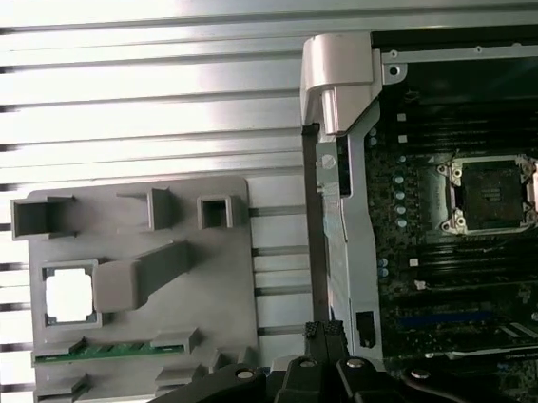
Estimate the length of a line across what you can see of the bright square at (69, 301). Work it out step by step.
Physical size ≈ 5.1 cm
Edges: (68, 268), (70, 322)
Size in pixels = √((70 - 68)² + (322 - 268)²) = 54 px
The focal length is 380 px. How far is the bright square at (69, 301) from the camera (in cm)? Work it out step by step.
Distance = focal length × physical size / size in pixels = 380 × 5.1 / 54 = 35.9 cm
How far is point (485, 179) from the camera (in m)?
0.363
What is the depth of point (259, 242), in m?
0.378
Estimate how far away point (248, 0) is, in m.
0.386
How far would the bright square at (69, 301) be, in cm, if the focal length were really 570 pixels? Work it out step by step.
Distance = focal length × physical size / size in pixels = 570 × 5.1 / 54 = 53.8 cm
